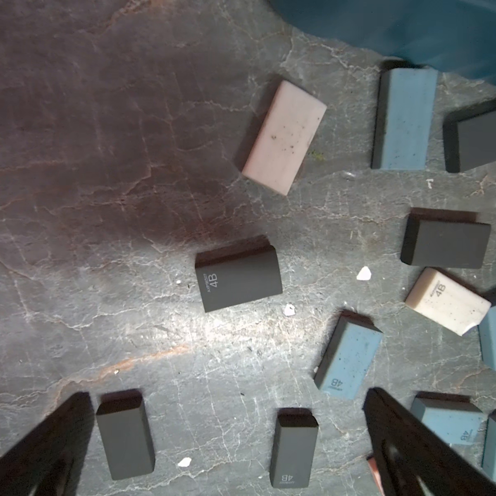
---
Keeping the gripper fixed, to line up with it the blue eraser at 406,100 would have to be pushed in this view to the left.
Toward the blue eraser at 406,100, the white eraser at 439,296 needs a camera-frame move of 4 centimetres to the left, 9 centimetres up and 3 centimetres back.
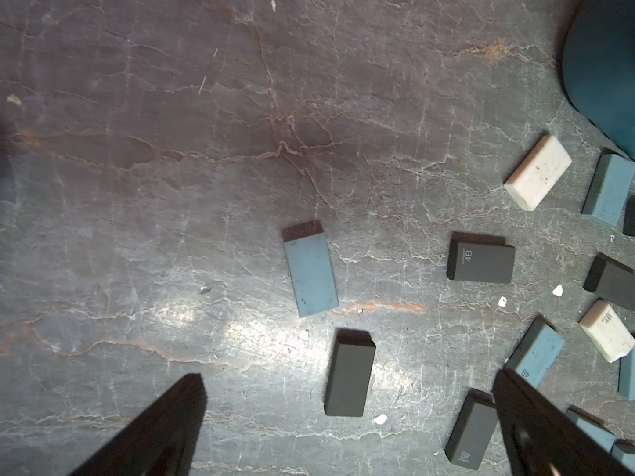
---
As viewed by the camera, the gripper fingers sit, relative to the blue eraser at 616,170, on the left.
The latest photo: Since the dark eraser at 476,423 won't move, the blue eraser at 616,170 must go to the left in the image to meet it.
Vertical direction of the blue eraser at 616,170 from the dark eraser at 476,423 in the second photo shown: up
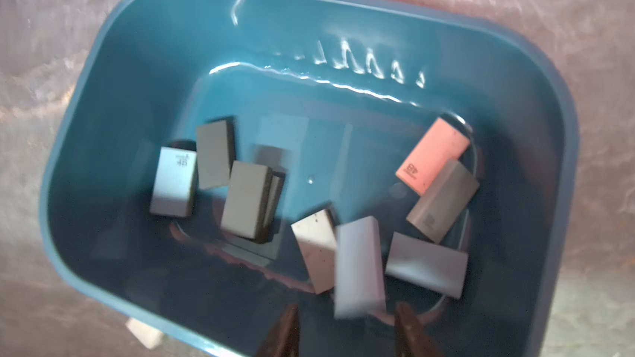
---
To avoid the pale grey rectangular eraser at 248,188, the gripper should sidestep right.
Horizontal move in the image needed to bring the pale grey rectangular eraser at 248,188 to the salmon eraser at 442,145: right.
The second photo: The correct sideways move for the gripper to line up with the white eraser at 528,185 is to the right.
